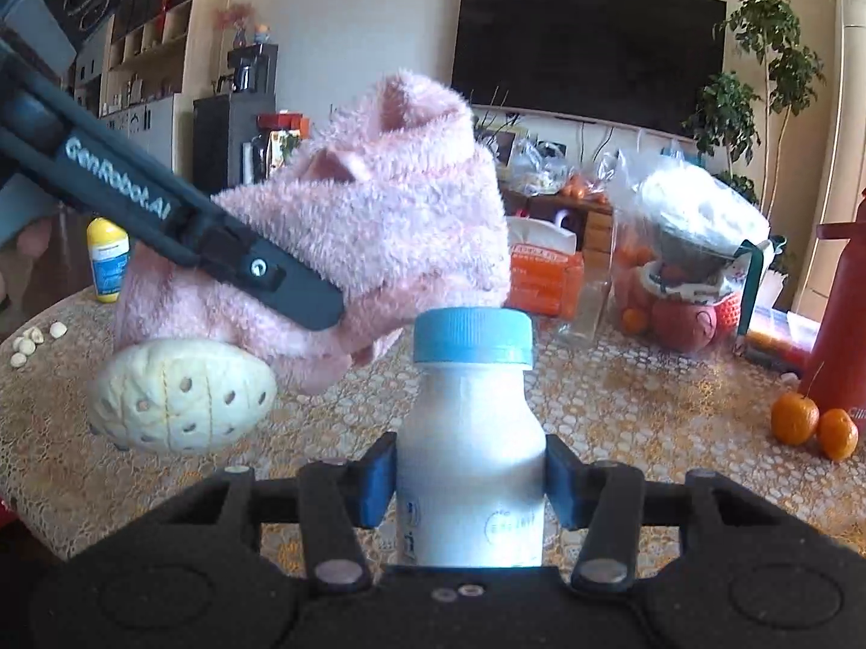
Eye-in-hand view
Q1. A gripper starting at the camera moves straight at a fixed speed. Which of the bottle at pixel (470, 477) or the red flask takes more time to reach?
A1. the red flask

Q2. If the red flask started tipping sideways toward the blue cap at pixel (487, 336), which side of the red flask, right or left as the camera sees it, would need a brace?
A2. left

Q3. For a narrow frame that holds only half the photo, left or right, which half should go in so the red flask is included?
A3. right

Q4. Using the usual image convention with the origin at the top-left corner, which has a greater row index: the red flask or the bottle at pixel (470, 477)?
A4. the bottle

